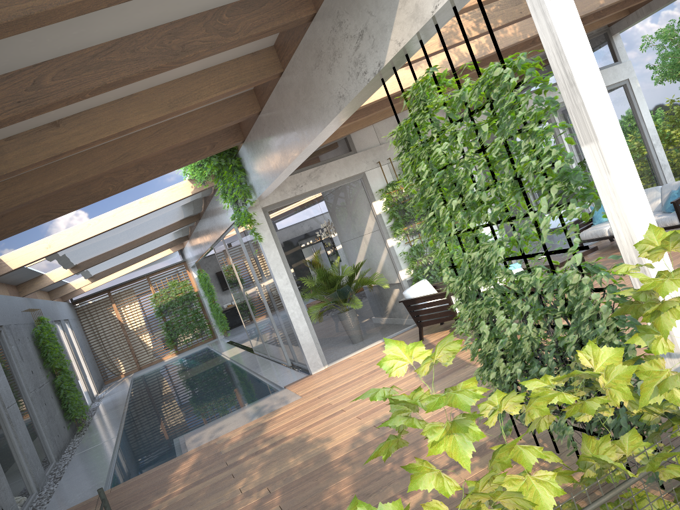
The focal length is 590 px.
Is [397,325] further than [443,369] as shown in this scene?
Yes

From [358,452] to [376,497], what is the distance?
982mm

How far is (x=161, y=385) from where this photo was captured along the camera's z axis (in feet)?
49.7

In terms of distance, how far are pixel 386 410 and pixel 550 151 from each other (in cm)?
378

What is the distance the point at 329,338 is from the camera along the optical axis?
917cm

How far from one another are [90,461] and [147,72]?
23.4 ft

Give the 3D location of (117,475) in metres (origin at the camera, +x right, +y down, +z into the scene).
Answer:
(-2.97, 2.95, 7.88)

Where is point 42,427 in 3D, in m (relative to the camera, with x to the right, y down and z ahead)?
(-5.00, 2.91, 9.90)

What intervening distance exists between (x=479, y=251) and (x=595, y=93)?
1.30 m

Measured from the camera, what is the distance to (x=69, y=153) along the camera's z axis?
16.0 feet

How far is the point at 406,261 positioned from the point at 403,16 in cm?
654

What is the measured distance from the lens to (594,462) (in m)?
1.79

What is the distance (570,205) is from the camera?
2723 millimetres

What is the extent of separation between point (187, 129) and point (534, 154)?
4.35 meters

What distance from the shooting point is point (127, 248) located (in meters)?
13.5

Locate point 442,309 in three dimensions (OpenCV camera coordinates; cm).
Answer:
(140, 75, 806)

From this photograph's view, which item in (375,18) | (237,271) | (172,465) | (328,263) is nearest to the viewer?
(375,18)

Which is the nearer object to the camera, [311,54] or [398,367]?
[398,367]

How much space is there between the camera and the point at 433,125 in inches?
142

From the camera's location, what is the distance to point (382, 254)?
958cm

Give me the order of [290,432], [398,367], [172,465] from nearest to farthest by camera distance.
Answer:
[398,367]
[290,432]
[172,465]

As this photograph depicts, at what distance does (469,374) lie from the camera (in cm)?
609

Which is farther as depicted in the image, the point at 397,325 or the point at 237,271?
the point at 237,271
